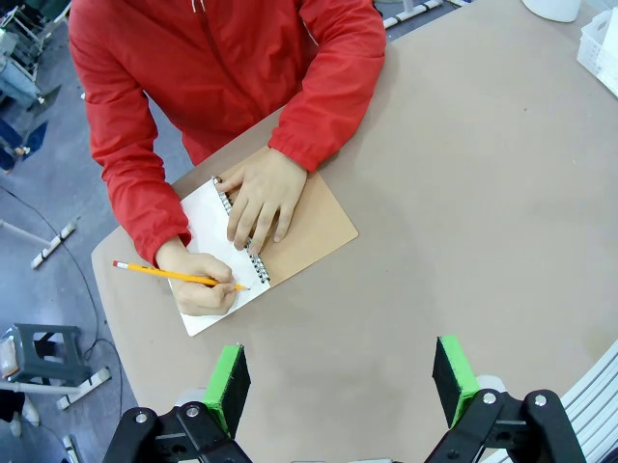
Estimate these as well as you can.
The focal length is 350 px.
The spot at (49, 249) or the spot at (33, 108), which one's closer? spot at (49, 249)
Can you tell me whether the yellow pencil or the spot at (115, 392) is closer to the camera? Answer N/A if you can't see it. yellow pencil
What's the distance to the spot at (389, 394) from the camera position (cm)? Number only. 38.2
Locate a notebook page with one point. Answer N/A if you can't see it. (208, 227)
